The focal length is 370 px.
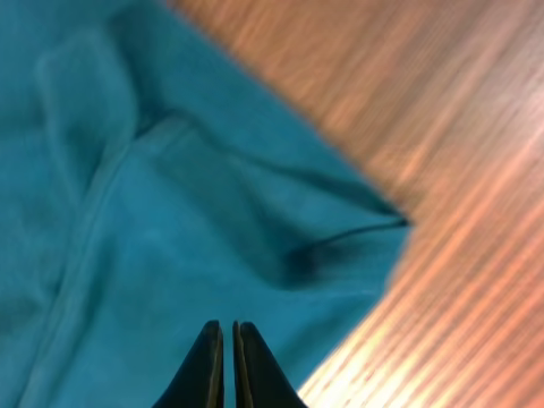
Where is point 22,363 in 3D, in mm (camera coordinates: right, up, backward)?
(-143, -92, -197)

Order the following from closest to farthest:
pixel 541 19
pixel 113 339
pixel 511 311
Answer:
pixel 541 19, pixel 511 311, pixel 113 339

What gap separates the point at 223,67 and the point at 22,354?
0.633ft

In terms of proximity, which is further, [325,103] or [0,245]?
[0,245]

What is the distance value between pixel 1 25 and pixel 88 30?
0.04 m

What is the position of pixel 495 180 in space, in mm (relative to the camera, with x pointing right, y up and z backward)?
(88, 9, -154)

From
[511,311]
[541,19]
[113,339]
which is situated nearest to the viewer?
[541,19]

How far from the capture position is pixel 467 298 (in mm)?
166

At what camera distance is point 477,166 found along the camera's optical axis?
15.4cm

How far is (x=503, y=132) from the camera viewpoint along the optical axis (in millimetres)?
150

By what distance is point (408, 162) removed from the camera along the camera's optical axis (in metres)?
0.15

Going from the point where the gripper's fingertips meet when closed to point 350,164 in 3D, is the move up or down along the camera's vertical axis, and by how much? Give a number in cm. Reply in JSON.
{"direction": "up", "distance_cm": 5.1}

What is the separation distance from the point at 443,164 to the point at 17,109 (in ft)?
0.63

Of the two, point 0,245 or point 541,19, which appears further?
point 0,245

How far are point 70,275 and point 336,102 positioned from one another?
15.4 centimetres

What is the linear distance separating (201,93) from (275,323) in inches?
4.37

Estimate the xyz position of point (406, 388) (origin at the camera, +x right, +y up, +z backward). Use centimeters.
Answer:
(6.2, -8.6, -17.7)

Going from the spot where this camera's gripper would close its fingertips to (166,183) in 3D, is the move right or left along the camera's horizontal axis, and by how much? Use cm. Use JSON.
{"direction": "left", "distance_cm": 3.9}

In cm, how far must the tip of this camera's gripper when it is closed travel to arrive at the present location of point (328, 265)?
8.1

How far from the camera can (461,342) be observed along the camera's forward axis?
0.558 feet

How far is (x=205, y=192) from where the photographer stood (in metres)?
0.17

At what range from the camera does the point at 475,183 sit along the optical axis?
0.15 m

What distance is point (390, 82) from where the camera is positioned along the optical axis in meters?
0.15

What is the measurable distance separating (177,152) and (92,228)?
59 mm

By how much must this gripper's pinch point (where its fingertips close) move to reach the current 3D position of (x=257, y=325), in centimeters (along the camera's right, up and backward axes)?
(0.3, -2.4, -8.3)

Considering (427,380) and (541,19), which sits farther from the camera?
(427,380)

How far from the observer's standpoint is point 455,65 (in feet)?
0.48
